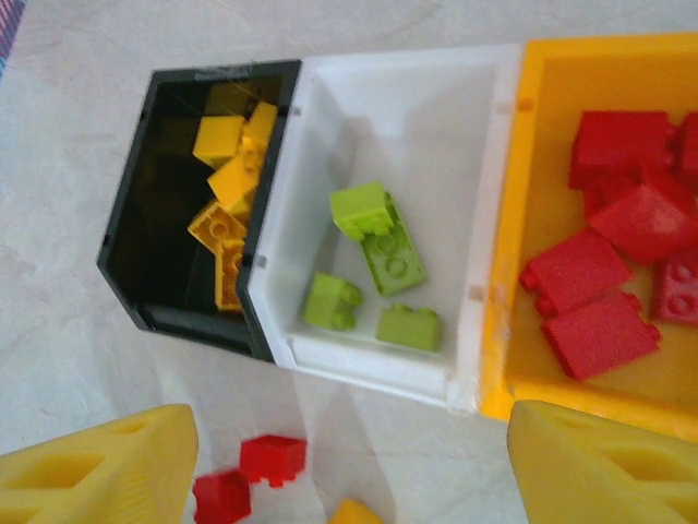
How far should the jaws open to grab the white container at (412, 120)? Give it in cm. Round it.
It measures about 12 cm.
Determine whether the lime green lego at (333, 300) is wider than 1 cm. Yes or no?
Yes
The lime green lego at (333, 300) and the white container at (412, 120): distance? Give it in cm. Round it.
About 13 cm.
